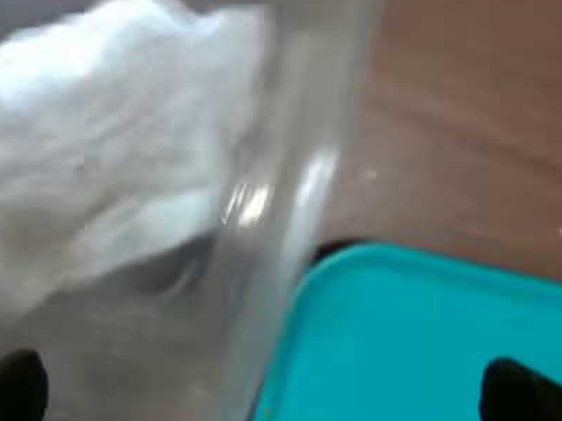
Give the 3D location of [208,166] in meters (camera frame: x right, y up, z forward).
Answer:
(-0.028, 0.017, 0.179)

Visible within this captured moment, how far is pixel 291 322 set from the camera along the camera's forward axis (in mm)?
222

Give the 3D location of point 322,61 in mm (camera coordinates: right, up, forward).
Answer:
(20, 72, 222)

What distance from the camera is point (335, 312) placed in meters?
0.234

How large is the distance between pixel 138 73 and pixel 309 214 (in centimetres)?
10.1

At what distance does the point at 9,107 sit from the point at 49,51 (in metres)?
0.029

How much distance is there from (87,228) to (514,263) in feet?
0.723

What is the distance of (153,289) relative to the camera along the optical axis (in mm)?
210

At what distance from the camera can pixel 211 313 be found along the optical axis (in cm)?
21.8

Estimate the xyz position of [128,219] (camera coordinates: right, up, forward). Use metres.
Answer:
(-0.059, -0.004, 0.176)

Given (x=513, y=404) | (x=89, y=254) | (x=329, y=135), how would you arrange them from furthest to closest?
(x=329, y=135)
(x=89, y=254)
(x=513, y=404)

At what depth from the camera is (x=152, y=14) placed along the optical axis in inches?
7.79

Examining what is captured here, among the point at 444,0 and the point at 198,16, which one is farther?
the point at 444,0

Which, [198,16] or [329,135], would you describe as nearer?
[198,16]

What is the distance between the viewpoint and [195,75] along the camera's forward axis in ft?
0.625

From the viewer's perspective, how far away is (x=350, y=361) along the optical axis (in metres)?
0.237

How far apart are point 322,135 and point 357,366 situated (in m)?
0.121

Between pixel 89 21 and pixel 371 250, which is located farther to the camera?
pixel 371 250

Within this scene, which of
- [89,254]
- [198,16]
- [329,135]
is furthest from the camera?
[329,135]

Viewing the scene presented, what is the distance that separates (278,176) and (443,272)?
0.100m

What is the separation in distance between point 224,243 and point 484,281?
0.137 m

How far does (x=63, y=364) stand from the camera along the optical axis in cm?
21.4

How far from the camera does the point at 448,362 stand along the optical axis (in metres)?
0.248
